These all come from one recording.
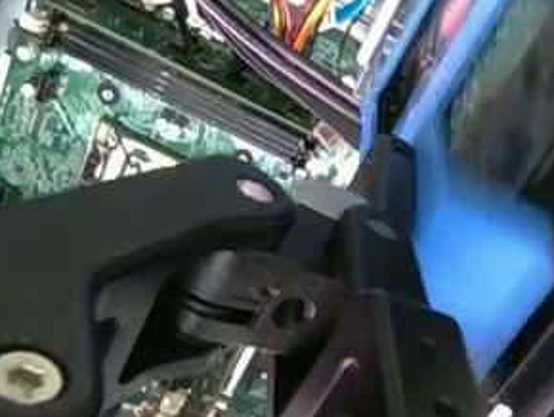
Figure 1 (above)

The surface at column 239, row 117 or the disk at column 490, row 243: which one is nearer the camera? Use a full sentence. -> Measured from the camera, the closer of the surface at column 239, row 117 and the disk at column 490, row 243 is the disk at column 490, row 243.
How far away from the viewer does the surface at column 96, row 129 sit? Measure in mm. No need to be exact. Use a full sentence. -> The distance from the camera to the surface at column 96, row 129 is 418mm.
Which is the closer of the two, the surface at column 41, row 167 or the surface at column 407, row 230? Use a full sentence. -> Weighing the surface at column 41, row 167 against the surface at column 407, row 230 for camera distance, the nearer is the surface at column 407, row 230.
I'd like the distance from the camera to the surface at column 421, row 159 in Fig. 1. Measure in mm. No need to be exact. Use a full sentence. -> The estimated depth of the surface at column 421, row 159 in Fig. 1 from the camera is 151mm.
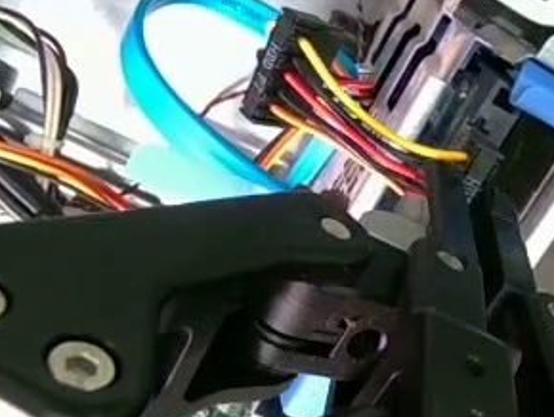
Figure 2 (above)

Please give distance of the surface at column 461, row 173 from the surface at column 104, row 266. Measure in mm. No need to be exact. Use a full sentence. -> Measured point to point, the surface at column 461, row 173 and the surface at column 104, row 266 are 91mm apart.
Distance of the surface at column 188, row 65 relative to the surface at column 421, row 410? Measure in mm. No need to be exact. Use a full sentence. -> The surface at column 188, row 65 lies at a distance from the surface at column 421, row 410 of about 248mm.
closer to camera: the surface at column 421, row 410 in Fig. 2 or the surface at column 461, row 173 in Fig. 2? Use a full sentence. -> Between the surface at column 461, row 173 in Fig. 2 and the surface at column 421, row 410 in Fig. 2, the nearer to the camera turns out to be the surface at column 421, row 410 in Fig. 2.
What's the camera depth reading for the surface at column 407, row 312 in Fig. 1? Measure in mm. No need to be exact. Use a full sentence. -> Measured from the camera, the surface at column 407, row 312 in Fig. 1 is 93mm away.
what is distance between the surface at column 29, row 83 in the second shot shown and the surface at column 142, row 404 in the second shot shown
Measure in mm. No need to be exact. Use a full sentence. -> The surface at column 142, row 404 in the second shot shown lies at a distance from the surface at column 29, row 83 in the second shot shown of about 262mm.
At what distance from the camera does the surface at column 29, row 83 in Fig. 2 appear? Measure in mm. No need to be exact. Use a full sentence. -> The surface at column 29, row 83 in Fig. 2 sits 313mm from the camera.
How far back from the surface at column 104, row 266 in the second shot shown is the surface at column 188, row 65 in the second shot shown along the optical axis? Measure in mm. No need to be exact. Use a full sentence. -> The distance from the camera to the surface at column 188, row 65 in the second shot shown exceeds that to the surface at column 104, row 266 in the second shot shown by 223mm.
